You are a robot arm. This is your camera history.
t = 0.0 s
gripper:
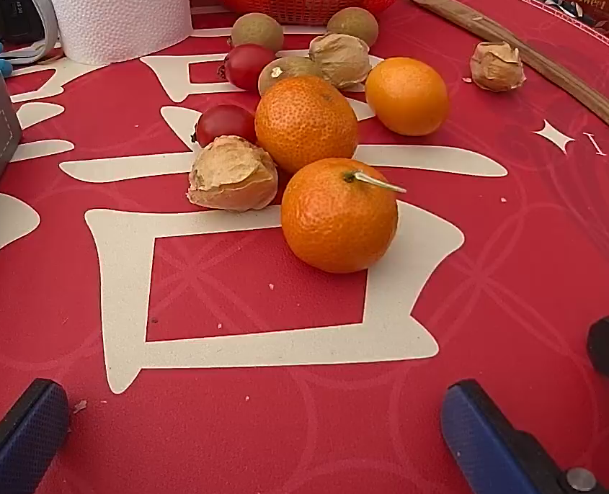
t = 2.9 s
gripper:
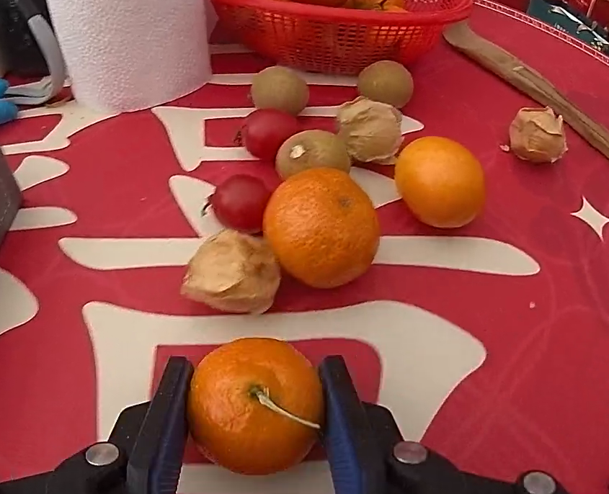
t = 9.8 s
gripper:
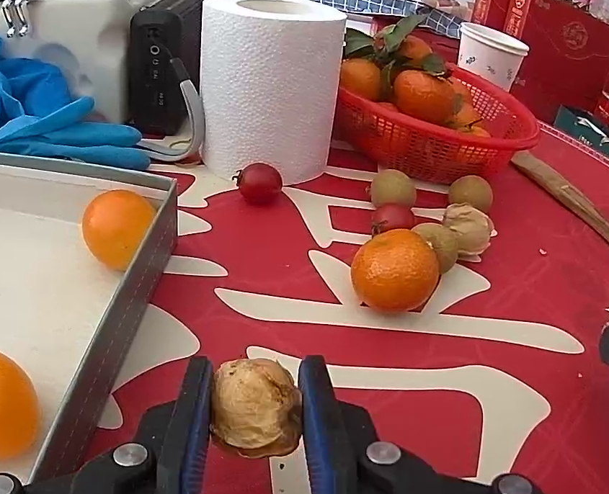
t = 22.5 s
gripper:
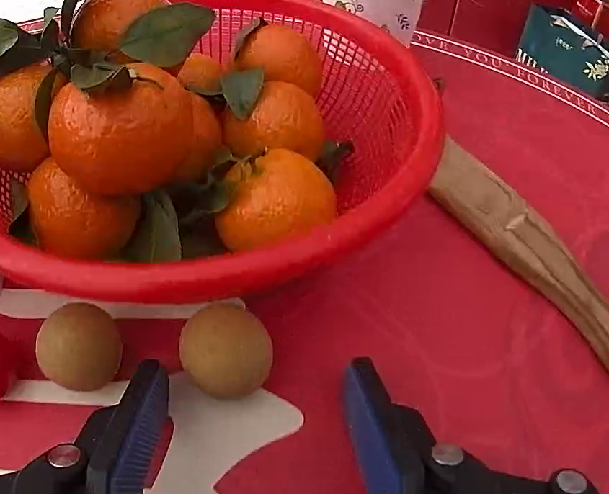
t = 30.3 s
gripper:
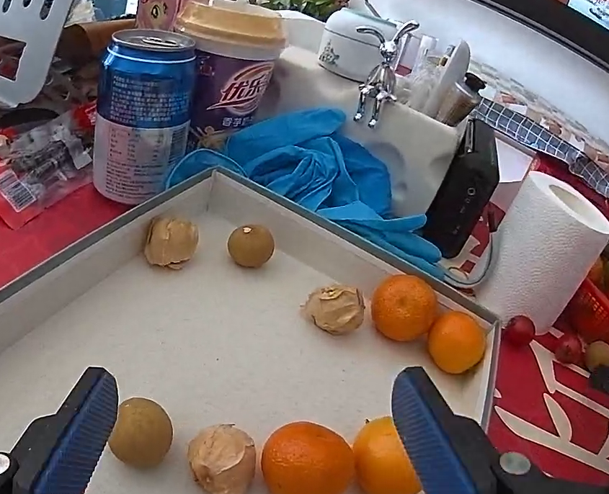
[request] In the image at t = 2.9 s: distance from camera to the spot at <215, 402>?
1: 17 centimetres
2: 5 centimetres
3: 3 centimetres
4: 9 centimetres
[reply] 4
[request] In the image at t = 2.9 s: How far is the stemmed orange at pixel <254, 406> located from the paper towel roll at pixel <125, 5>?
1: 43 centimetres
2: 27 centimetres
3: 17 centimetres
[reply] 3
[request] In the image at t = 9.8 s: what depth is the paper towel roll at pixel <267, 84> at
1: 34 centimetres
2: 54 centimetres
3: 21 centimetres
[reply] 3
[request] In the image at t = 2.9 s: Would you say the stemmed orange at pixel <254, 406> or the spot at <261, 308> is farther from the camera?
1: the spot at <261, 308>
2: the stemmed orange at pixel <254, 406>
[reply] 1
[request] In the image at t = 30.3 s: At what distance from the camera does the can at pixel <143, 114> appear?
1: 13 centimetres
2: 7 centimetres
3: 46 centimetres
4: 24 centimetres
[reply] 4
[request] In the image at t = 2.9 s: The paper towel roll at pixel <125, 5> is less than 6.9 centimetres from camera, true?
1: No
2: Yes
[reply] 1
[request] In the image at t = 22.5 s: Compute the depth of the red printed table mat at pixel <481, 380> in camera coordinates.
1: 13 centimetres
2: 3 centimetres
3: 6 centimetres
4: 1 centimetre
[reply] 1
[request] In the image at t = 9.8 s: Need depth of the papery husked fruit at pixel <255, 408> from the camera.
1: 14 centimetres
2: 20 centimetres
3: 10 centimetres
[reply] 3
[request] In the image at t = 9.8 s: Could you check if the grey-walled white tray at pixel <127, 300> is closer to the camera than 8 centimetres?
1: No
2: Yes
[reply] 1
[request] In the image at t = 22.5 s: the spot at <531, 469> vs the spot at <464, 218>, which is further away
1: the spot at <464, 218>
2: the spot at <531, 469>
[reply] 1
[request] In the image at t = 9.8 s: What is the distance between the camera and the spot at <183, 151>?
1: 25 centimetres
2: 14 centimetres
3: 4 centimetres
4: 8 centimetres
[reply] 1
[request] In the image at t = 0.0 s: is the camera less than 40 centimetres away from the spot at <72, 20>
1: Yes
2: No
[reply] 1
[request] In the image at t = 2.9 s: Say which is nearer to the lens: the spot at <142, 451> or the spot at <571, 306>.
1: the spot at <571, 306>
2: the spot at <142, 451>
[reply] 2
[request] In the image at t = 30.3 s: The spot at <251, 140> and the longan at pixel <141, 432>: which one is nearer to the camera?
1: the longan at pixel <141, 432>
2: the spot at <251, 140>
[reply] 1
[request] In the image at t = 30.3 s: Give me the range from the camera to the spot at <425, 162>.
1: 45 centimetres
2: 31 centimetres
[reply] 2
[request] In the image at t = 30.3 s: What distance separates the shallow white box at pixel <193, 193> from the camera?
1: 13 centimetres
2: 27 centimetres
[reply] 2
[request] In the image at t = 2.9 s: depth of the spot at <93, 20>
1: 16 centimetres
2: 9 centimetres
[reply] 1
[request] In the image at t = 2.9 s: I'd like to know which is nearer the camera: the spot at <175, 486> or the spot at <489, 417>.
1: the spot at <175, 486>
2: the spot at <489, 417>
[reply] 1
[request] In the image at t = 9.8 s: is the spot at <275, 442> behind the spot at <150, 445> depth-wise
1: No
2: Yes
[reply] 2
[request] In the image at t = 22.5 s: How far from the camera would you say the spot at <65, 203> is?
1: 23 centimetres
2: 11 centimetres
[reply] 2
